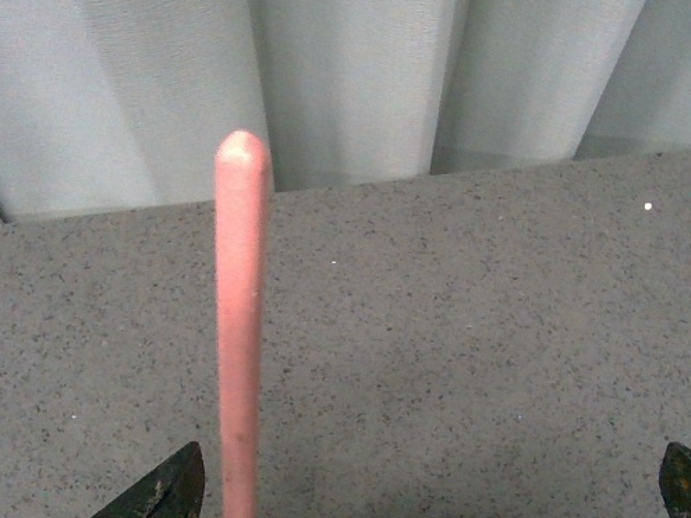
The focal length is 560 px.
> I'm trying to aim at the salmon-pink chopstick — tell me the sideways and up/down shift.
Adjust 2.7 centimeters to the left and 5.2 centimeters up.
> In the approach direction, what's the distance between the fingertips and the salmon-pink chopstick?
Approx. 0.5 centimeters.
